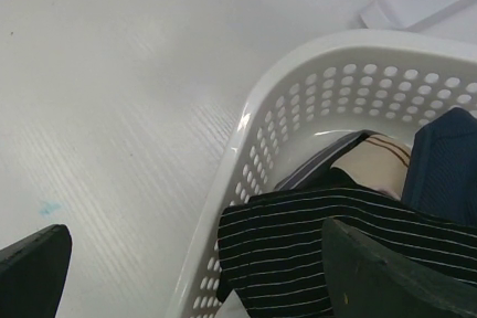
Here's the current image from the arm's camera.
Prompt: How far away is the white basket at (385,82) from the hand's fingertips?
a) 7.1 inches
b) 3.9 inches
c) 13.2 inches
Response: a)

